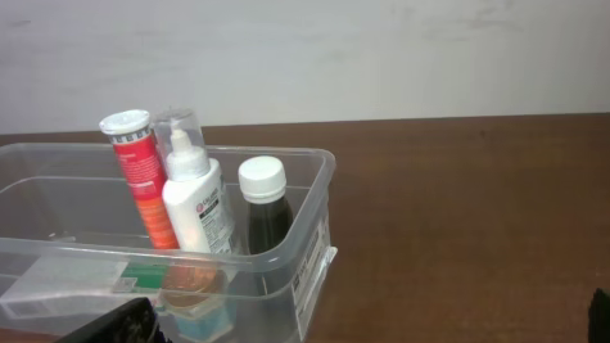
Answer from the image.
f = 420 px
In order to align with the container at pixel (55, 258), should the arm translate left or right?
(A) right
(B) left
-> (B) left
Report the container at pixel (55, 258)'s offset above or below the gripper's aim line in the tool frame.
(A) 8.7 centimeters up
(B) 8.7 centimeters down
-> (B) 8.7 centimeters down
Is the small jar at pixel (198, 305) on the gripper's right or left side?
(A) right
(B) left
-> (B) left
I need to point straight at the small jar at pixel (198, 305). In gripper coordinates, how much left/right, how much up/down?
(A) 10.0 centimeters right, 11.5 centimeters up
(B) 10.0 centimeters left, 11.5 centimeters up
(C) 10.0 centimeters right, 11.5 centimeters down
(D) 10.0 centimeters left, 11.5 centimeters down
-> (D) 10.0 centimeters left, 11.5 centimeters down
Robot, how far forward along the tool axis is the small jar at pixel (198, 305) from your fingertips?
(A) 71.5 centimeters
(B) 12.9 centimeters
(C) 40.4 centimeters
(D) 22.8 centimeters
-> (B) 12.9 centimeters
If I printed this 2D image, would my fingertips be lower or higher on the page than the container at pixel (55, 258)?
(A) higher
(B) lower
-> (B) lower
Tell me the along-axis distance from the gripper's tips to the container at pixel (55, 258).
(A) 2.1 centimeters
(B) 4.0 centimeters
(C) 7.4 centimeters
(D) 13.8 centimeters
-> (D) 13.8 centimeters
